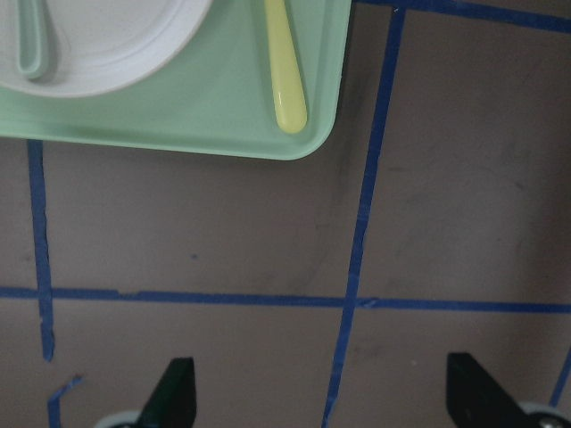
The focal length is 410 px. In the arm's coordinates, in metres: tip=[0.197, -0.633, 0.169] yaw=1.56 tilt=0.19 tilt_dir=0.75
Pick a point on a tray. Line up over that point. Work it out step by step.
Tray: at (209, 102)
Going straight down, the gripper lands at: (274, 236)
Gap right in the picture ≈ -0.044 m
Gap up in the picture ≈ 0.103 m
Picture right, in the arm's axes = (cos(yaw), sin(yaw)) = (cos(1.56), sin(1.56)) = (0.011, 1.000)
Picture up, in the arm's axes = (-sin(yaw), cos(yaw)) = (-1.000, 0.011)
Move = gap right × picture right + gap up × picture up = -0.044 × (0.011, 1.000) + 0.103 × (-1.000, 0.011) = (-0.103, -0.043) m
Goal = tip + move = (0.197, -0.633) + (-0.103, -0.043) = (0.094, -0.676) m
Distance to move = √((-0.103)² + (-0.043)²) = 0.112 m
Lined up before the move (within 0.02 m)? 0.112 ≥ 0.02, so no
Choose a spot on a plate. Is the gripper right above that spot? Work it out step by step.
Plate: at (108, 44)
Going straight down, the gripper lands at: (274, 236)
Gap right in the picture ≈ -0.105 m
Gap up in the picture ≈ 0.141 m
Picture right, in the arm's axes = (cos(yaw), sin(yaw)) = (cos(1.56), sin(1.56)) = (0.011, 1.000)
Picture up, in the arm's axes = (-sin(yaw), cos(yaw)) = (-1.000, 0.011)
Move = gap right × picture right + gap up × picture up = -0.105 × (0.011, 1.000) + 0.141 × (-1.000, 0.011) = (-0.142, -0.103) m
Goal = tip + move = (0.197, -0.633) + (-0.142, -0.103) = (0.055, -0.736) m
Distance to move = √((-0.142)² + (-0.103)²) = 0.175 m
Lined up (within 0.02 m)? 0.175 ≥ 0.02, so no
